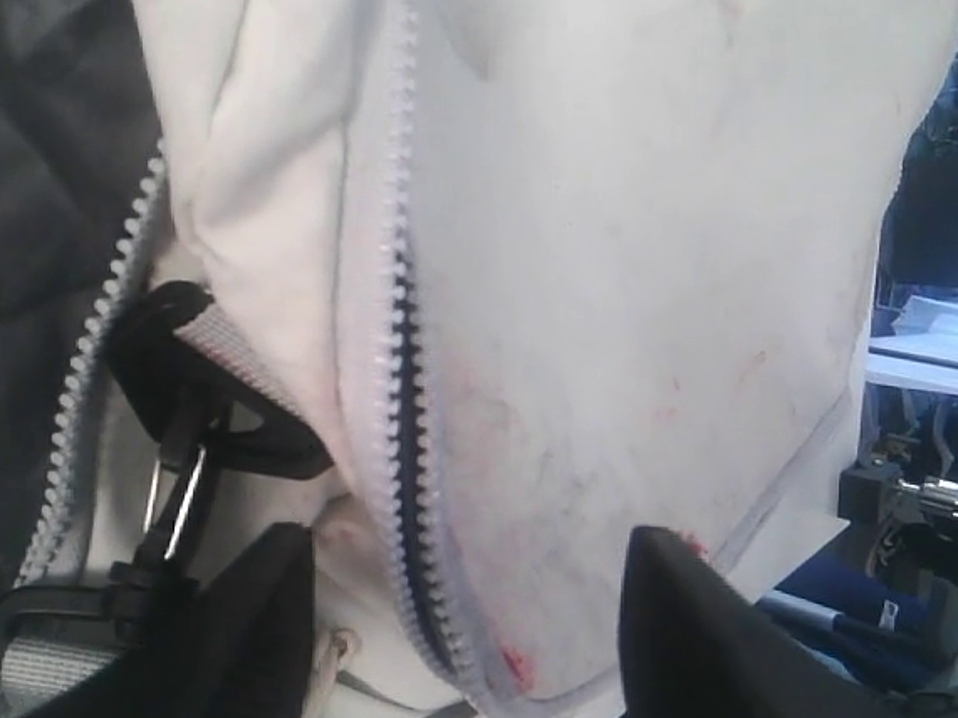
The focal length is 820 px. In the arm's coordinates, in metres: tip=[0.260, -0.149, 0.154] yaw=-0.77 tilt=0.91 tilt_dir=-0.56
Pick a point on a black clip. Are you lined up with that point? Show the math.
Black clip: at (220, 386)
Where the gripper would land if it went straight down: (399, 545)
Error right in the image ~ -0.010 m
Error up in the image ~ 0.023 m
Image right, in the arm's axes = (cos(yaw), sin(yaw)) = (cos(-0.77), sin(-0.77)) = (0.718, -0.696)
Image up, in the arm's axes = (-sin(yaw), cos(yaw)) = (0.696, 0.718)
Move = error right * image right + error up * image up = -0.010 * (0.718, -0.696) + 0.023 * (0.696, 0.718) = (0.009, 0.023) m
Target = tip + move = (0.260, -0.149) + (0.009, 0.023) = (0.269, -0.126) m
Length of the move = sqrt(0.009**2 + 0.023**2) = 0.025 m
Lined up (within 0.02 m)? 0.025 >= 0.02, so no
